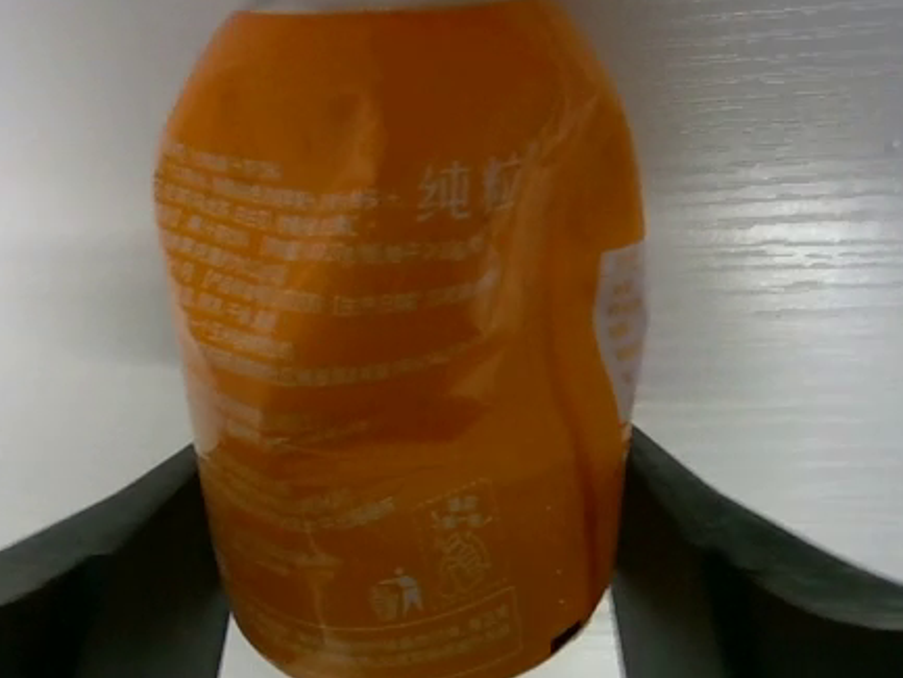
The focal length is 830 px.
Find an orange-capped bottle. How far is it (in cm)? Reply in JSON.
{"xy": [397, 186], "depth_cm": 8.5}
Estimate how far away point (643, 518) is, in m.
0.112
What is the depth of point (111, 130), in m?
0.139
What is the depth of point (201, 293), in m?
0.096
